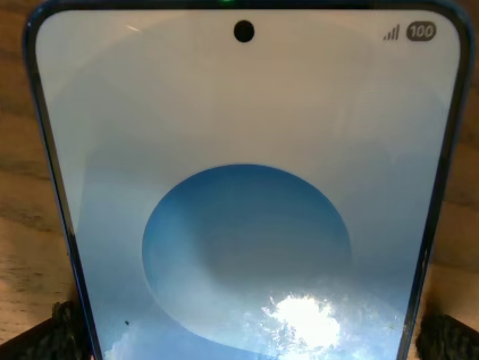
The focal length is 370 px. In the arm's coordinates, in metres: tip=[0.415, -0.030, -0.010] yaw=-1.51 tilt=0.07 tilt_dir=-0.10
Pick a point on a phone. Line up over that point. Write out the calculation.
Phone: at (248, 117)
Spot straight below the gripper: (251, 335)
Offset right in the image: about -0.002 m
Offset up in the image: about 0.056 m
Image right, in the arm's axes = (cos(yaw), sin(yaw)) = (cos(-1.51), sin(-1.51)) = (0.061, -0.998)
Image up, in the arm's axes = (-sin(yaw), cos(yaw)) = (0.998, 0.061)
Move = offset right * image right + offset up * image up = -0.002 * (0.061, -0.998) + 0.056 * (0.998, 0.061) = (0.056, 0.005) m
New position = tip + move = (0.415, -0.030) + (0.056, 0.005) = (0.471, -0.025) m
Length of the move = sqrt(0.056^2 + 0.005^2) = 0.056 m
Already lined up (within 0.02 m)? 0.056 >= 0.02, so no
